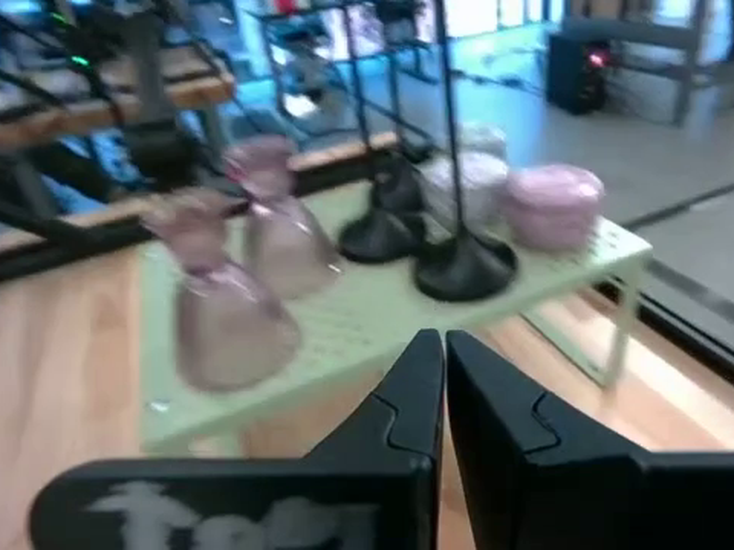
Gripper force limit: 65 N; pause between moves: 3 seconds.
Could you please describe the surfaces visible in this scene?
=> A low, pale green stand holding several objects sits on a light wooden surface.
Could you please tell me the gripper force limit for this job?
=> 65 N
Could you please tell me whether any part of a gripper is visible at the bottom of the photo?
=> Yes, dark gripper fingers are visible.
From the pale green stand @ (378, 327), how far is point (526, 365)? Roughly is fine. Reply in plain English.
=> The distance is about 19cm.
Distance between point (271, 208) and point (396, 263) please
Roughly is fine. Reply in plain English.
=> Somewhere around 9cm.
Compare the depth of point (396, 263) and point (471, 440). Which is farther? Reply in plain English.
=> Point (396, 263), it's more distant.
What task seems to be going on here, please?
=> A gripper seems to be approaching a group of objects, perhaps to pick up or arrange them.
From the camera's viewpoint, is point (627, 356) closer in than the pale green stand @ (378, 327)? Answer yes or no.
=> no
